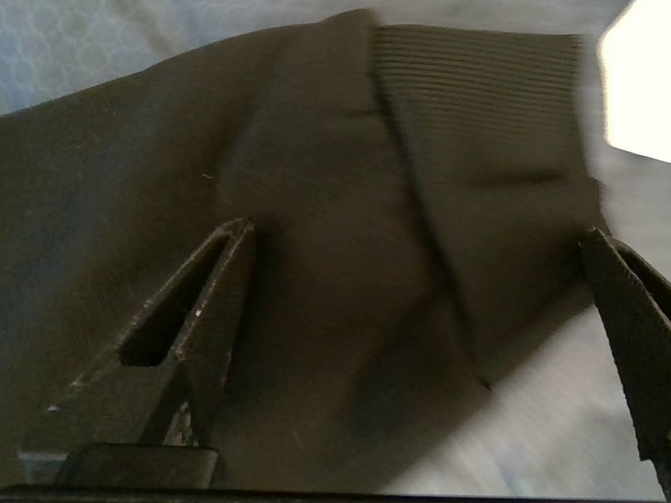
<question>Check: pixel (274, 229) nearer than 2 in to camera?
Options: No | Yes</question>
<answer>No</answer>
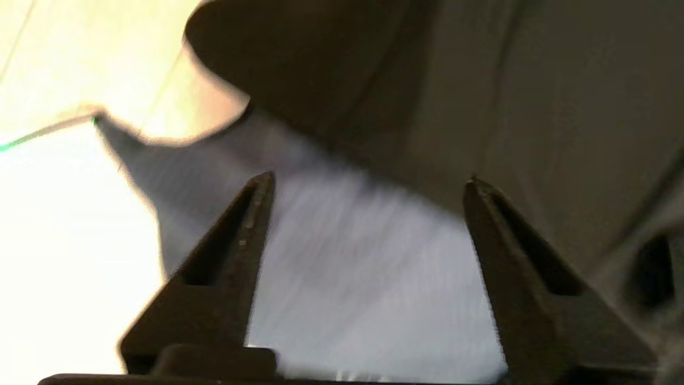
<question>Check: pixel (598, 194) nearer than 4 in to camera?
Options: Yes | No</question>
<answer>No</answer>
